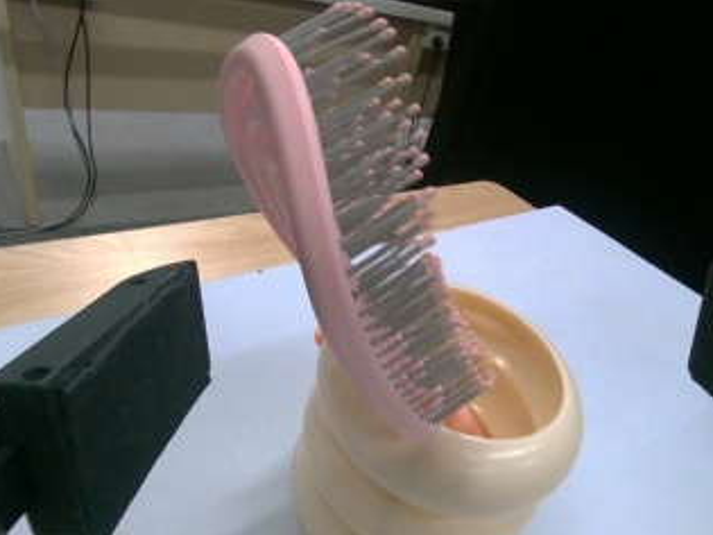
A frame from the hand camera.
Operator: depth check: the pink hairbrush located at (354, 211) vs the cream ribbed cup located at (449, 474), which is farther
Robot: cream ribbed cup
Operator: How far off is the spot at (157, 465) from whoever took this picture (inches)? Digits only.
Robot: 9.0
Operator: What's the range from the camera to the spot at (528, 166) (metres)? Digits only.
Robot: 1.246
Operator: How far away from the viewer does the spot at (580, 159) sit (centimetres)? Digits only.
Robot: 109.3
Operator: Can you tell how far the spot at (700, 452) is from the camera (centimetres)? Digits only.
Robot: 29.9
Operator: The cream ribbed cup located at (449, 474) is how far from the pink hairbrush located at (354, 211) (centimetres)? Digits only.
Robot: 9.3
